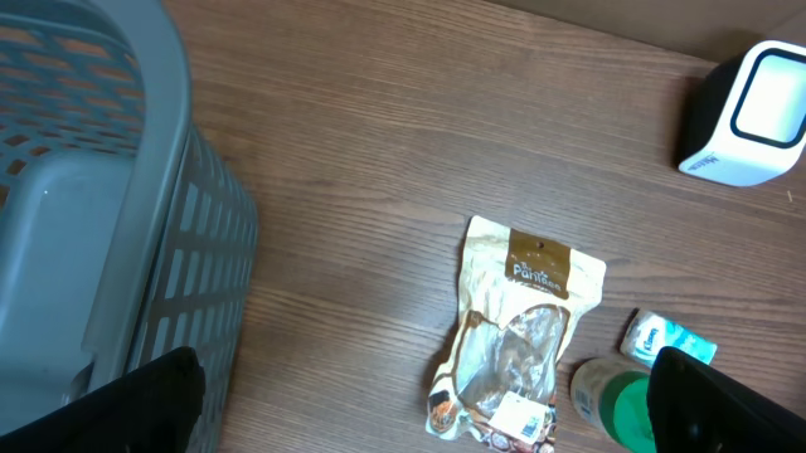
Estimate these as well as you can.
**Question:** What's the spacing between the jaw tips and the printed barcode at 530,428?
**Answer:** 13.9 inches in a straight line.

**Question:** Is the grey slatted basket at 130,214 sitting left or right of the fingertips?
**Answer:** From what I can see, left.

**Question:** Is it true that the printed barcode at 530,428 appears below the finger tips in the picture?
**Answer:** Yes.

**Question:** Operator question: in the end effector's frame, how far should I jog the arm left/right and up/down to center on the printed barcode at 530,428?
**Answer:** Move the gripper 4.7 inches to the right and 10.6 inches down.

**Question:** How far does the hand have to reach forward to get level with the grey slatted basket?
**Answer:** Something like 2.7 inches.

